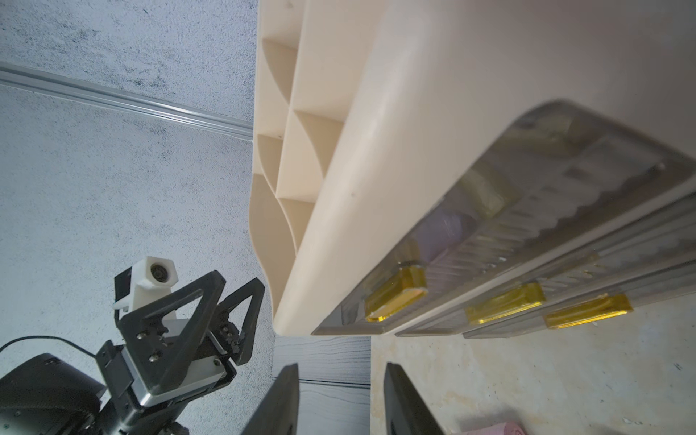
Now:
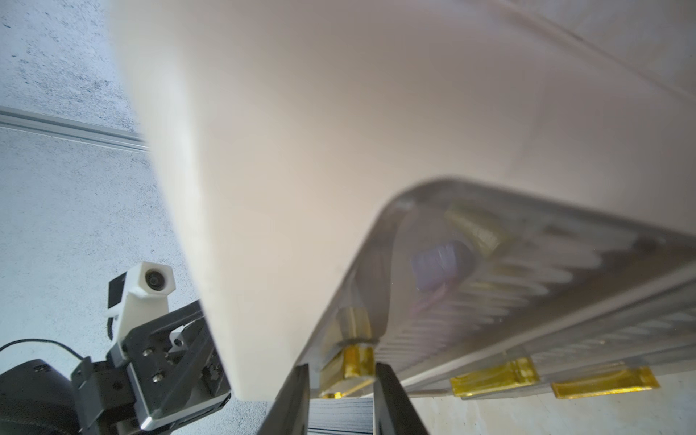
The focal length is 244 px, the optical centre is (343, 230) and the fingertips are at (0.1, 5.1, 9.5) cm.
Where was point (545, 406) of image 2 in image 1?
[531, 343]
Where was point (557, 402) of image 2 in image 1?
[543, 338]
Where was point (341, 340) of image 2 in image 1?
[400, 262]
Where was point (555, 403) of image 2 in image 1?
[540, 340]
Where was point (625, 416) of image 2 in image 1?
[598, 343]
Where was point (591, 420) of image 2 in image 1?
[569, 350]
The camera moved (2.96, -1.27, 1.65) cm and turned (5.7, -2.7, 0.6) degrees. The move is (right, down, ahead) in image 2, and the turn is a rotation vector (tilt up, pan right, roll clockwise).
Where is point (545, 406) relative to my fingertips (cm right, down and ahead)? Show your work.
Same point in image 1: (531, 343)
Lens distortion: small, but non-square pixels can throw off triangulation
Depth ≈ 21.0 cm
Right of the camera ≈ 17.5 cm
Down from the camera ≈ 14.2 cm
From the fingertips = (right, down, depth) − fingertips = (17.5, 14.2, 21.0) − (0.1, 5.1, 9.5) = (17.4, 9.1, 11.5) cm
Would closing now pinch that exact spot? no
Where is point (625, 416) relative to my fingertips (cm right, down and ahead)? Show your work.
Same point in image 1: (598, 343)
Lens distortion: small, but non-square pixels can throw off triangulation
Depth ≈ 16.3 cm
Right of the camera ≈ 19.0 cm
Down from the camera ≈ 11.6 cm
From the fingertips = (right, down, depth) − fingertips = (19.0, 11.6, 16.3) − (0.1, 5.1, 9.5) = (18.9, 6.5, 6.8) cm
Would closing now pinch that exact spot? no
